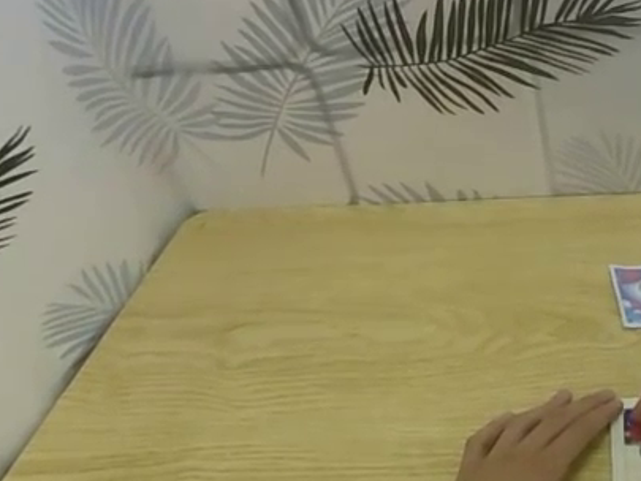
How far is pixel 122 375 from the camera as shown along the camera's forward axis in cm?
77.5

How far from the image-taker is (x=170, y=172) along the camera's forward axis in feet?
2.991

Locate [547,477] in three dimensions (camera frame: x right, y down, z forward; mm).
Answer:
(139, 165, 522)

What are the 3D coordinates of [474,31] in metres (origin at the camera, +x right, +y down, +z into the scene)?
(0.126, -0.200, 0.696)

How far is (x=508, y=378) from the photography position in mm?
639

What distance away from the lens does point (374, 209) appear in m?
0.861

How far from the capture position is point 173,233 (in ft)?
2.987

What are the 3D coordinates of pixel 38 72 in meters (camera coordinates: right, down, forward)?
(-0.217, -0.152, 0.738)

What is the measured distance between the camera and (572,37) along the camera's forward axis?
671 mm

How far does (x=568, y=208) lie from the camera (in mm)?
775

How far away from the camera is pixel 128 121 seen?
2.765 ft

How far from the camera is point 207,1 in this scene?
74.5cm
